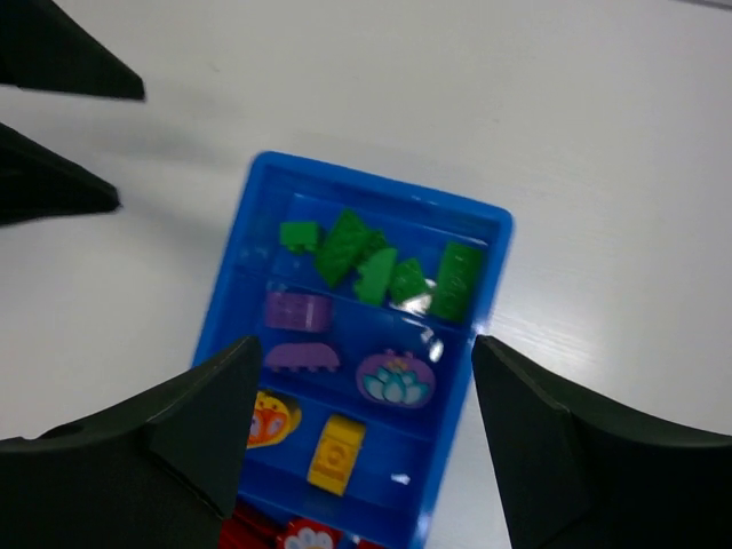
Report the depth value at the surface at (252, 71). Measure in inches.
It's roughly 17.1 inches from the lens.
From where this photo was taken, how far away is the surface at (467, 162), in inches?
Looks like 15.7 inches.
How far does the surface at (10, 192) sit from the surface at (412, 471), in inches?
Around 13.1 inches.
When you look at this picture and think about how far things are from the camera, which would you say is nearer, the surface at (213, 141) or the surface at (678, 420)?
The surface at (678, 420).
